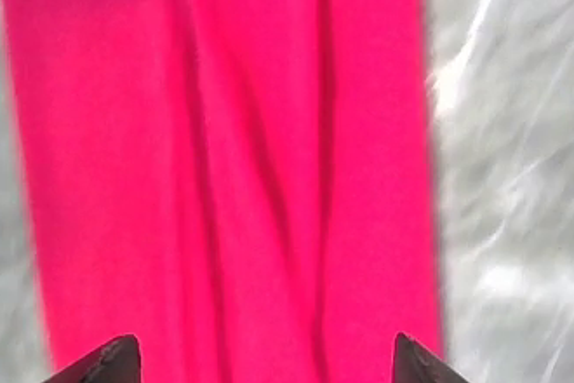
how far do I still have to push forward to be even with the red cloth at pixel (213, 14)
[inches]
~7.3 inches
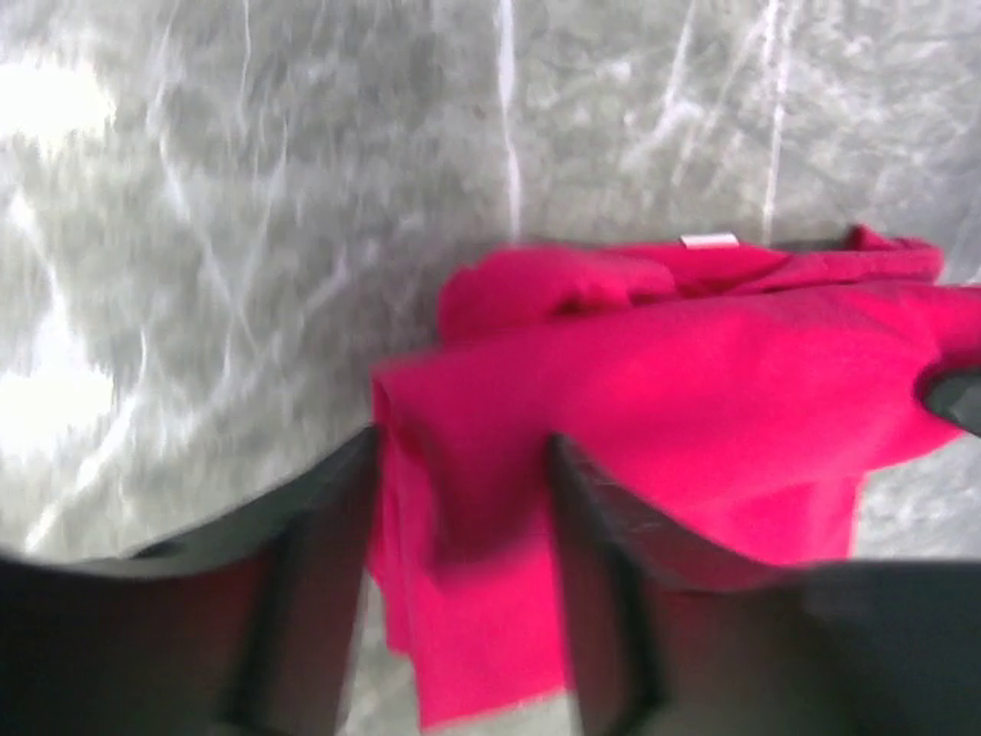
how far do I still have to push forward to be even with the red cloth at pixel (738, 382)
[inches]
~0.9 inches
